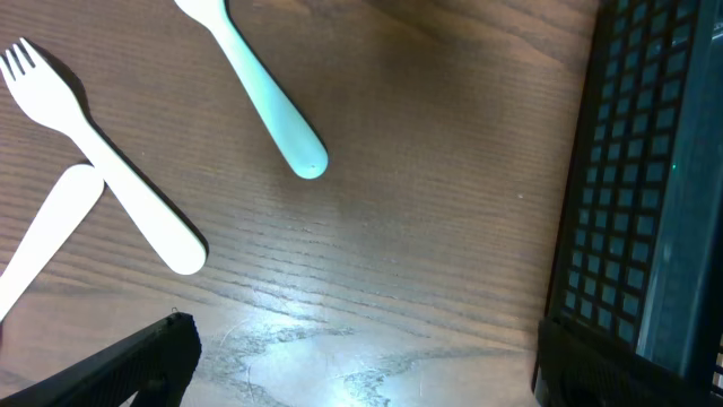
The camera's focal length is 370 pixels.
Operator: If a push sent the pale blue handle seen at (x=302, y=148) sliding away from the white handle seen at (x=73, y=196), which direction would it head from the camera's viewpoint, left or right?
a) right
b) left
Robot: a)
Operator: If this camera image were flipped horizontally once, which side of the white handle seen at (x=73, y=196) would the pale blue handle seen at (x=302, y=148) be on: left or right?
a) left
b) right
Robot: a)
